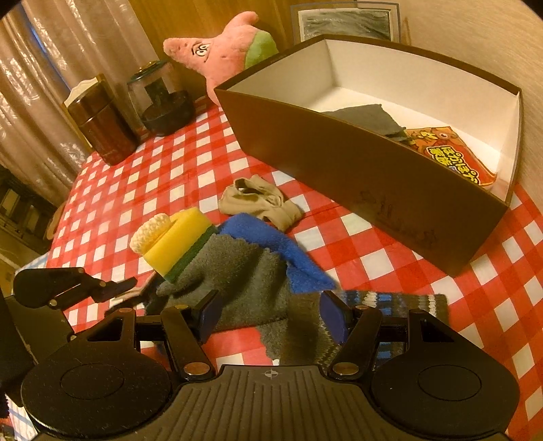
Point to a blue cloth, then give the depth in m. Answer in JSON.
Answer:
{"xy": [272, 241], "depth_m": 0.242}

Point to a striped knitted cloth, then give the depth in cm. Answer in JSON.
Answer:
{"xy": [441, 299], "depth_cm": 17.8}

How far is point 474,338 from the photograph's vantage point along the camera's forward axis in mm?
159

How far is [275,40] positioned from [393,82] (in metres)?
0.32

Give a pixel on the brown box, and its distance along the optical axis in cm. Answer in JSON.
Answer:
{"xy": [356, 176], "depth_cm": 21.4}

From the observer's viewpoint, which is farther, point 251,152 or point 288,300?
point 251,152

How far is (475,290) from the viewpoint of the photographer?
181 millimetres

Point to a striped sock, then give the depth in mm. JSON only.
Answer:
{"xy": [400, 305], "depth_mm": 185}

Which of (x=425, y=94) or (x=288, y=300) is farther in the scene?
(x=425, y=94)

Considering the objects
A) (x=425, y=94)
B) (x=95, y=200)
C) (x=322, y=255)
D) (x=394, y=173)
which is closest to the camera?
(x=394, y=173)

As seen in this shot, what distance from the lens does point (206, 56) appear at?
0.41 m

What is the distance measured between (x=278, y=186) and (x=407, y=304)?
0.682 feet

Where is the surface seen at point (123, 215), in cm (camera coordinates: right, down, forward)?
(-25.5, -3.4, 38.7)

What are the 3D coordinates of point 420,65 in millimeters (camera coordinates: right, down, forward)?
(216, -244, 256)

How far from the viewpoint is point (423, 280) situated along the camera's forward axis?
8.09 inches

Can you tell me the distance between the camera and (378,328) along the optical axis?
3.03 inches

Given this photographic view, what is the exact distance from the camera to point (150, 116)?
455 mm

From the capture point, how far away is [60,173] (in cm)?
136.2

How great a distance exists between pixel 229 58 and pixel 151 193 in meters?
0.29

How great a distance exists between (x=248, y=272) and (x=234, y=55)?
0.41 meters

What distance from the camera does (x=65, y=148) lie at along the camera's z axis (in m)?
1.26
